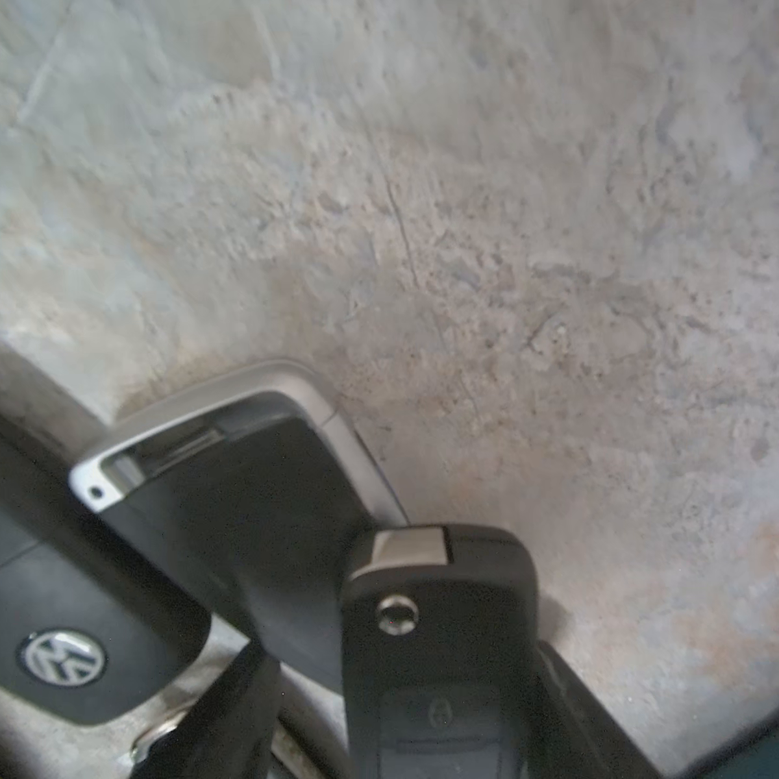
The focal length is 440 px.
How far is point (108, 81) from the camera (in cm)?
6.0
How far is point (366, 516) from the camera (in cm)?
7.4
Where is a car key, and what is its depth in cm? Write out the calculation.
Location: (439, 591)
Endpoints: (343, 652), (535, 652)
Span in pixels = 535 - 343 = 192 px
Real span ~ 3.1 cm
Depth = focal length * real span / span in pixels = 440 * 3.1 / 192 = 7.1 cm
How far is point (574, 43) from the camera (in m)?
0.07
